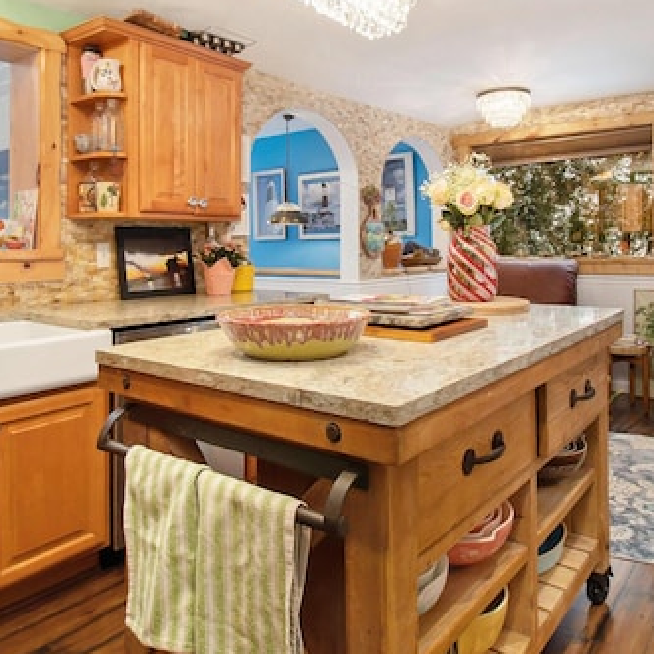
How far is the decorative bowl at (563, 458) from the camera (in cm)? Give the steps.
Edge pixels: (540, 485), (586, 441)
Physical size ≈ 20.2 cm
Apparent size = √((586 − 540)² + (485 − 441)²) = 64 px
Focal length ≈ 620 px
Distance = focal length × physical size ÷ apparent size = 620 × 20.2 ÷ 64 = 195.7 cm
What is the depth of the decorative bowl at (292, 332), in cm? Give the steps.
Edge pixels: (219, 324), (367, 324)
Physical size ≈ 29.8 cm
Apparent size = 367 − 219 = 148 px
Distance = focal length × physical size ÷ apparent size = 620 × 29.8 ÷ 148 = 124.8 cm
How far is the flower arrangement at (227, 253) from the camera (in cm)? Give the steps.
Edge pixels: (197, 255), (246, 255)
Physical size ≈ 27.4 cm
Apparent size = 246 − 197 = 49 px
Distance = focal length × physical size ÷ apparent size = 620 × 27.4 ÷ 49 = 346.7 cm
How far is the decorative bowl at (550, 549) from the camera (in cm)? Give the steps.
Edge pixels: (563, 523), (540, 574)
Physical size ≈ 16.1 cm
Apparent size = √((563 − 540)² + (574 − 523)²) = 56 px
Distance = focal length × physical size ÷ apparent size = 620 × 16.1 ÷ 56 = 178.2 cm
